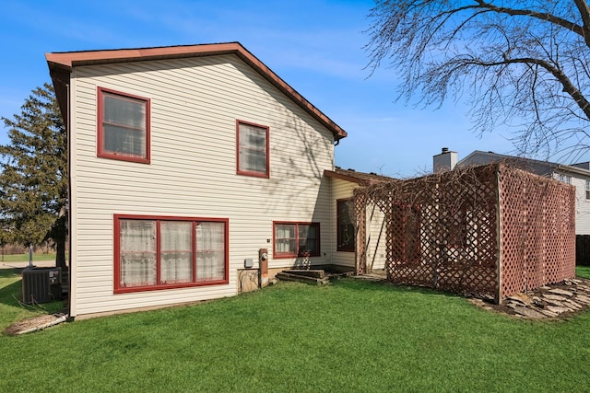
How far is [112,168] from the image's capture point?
806cm

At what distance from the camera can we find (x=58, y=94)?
341 inches

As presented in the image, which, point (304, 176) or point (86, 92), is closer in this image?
point (86, 92)

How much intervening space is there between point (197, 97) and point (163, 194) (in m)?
2.93

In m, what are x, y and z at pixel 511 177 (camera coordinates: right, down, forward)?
(5.05, -0.45, 8.02)

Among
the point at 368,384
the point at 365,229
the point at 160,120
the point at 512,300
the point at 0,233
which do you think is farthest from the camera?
the point at 0,233

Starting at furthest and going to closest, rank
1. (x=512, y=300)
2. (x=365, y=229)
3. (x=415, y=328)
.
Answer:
(x=365, y=229) → (x=512, y=300) → (x=415, y=328)

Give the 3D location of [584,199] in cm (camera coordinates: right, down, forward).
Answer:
(1954, 19, 2312)

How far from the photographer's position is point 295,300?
8195mm

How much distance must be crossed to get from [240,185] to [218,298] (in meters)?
3.30

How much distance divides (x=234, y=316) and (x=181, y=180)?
3892mm

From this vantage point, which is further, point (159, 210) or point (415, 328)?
point (159, 210)

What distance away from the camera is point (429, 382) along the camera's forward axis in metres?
4.14

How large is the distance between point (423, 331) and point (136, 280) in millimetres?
6440

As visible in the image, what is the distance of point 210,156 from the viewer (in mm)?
9688

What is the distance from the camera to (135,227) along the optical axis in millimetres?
8289

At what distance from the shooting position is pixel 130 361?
16.6ft

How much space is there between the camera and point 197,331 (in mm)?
6289

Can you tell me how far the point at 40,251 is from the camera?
3356 centimetres

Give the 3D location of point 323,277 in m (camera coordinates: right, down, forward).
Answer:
(0.83, 2.40, 10.13)

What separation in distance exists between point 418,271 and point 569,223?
5767 mm

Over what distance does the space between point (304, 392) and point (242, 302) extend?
4.66 metres

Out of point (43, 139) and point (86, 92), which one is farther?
point (43, 139)
